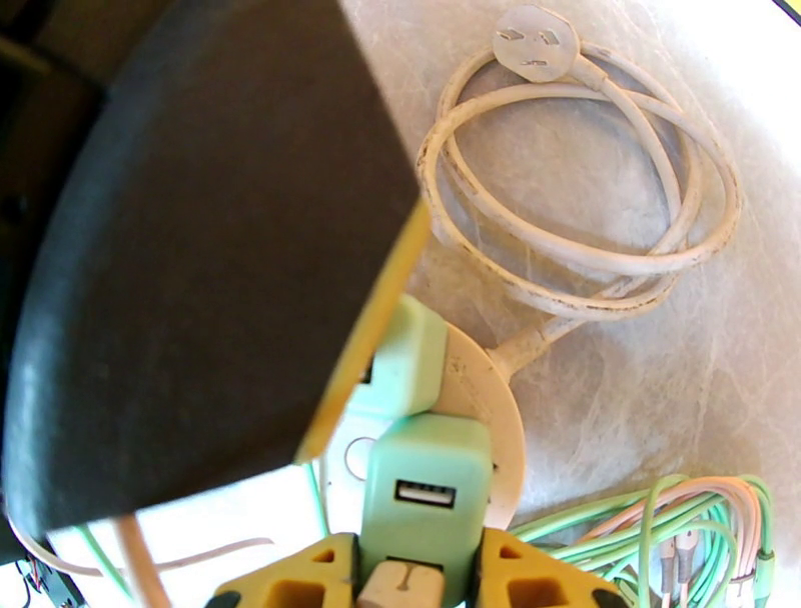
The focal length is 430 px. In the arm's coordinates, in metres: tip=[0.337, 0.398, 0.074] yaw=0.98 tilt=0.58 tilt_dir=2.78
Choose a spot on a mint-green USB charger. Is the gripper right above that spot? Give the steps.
Mint-green USB charger: pixel (430, 473)
Where the gripper would land: (422, 537)
Error right in the picture ≈ 0.003 m
Error up in the picture ≈ 0.020 m
Picture right, in the arm's axes = (cos(yaw), sin(yaw)) = (cos(0.98), sin(0.98)) = (0.557, 0.830)
Picture up, in the arm's axes = (-sin(yaw), cos(yaw)) = (-0.830, 0.557)
Move = error right × picture right + error up × picture up = 0.003 × (0.557, 0.830) + 0.020 × (-0.830, 0.557) = (-0.015, 0.014) m
Target = tip + move = (0.337, 0.398) + (-0.015, 0.014) = (0.322, 0.412) m
Distance to move = √((-0.015)² + 0.014²) = 0.021 m
Lined up (within 0.02 m)? 0.021 ≥ 0.02, so no
